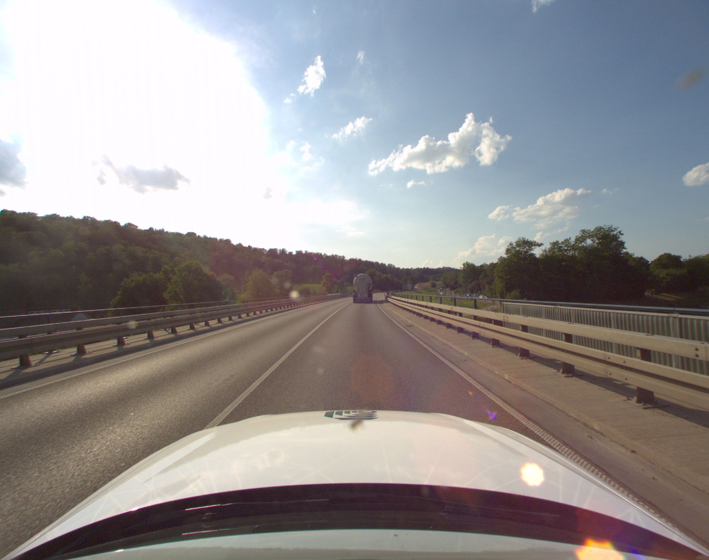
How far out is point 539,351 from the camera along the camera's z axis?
620 cm

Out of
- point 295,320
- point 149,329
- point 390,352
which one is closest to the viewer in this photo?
point 390,352

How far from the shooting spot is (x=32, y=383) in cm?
483

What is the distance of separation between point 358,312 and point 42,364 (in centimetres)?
1522

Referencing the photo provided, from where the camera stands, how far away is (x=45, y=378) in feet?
16.7

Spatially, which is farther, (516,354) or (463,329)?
(463,329)

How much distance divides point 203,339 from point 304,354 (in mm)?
4183

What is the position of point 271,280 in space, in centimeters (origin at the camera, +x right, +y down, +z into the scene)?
(-1956, 5, 7526)

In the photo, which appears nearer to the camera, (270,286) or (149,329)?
(149,329)

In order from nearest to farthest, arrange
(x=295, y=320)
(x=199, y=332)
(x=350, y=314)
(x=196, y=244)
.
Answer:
(x=199, y=332) < (x=295, y=320) < (x=350, y=314) < (x=196, y=244)

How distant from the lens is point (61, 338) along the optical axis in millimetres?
6877

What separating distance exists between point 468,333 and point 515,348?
8.15 feet

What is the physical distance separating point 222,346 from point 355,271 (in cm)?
3359

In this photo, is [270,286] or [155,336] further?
[270,286]

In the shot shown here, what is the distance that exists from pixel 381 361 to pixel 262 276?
68.7m

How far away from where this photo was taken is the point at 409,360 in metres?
6.42

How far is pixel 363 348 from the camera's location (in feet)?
25.5

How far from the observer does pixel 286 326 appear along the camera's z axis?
1282 centimetres

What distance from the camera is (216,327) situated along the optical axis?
12.8m

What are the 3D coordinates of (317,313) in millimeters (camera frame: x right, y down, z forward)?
(-2282, 2067, 19400)

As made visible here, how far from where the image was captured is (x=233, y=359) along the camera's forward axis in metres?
6.60

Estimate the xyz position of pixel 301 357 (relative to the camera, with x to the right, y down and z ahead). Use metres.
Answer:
(-1.14, 1.63, 6.75)

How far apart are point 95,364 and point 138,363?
2.64 feet
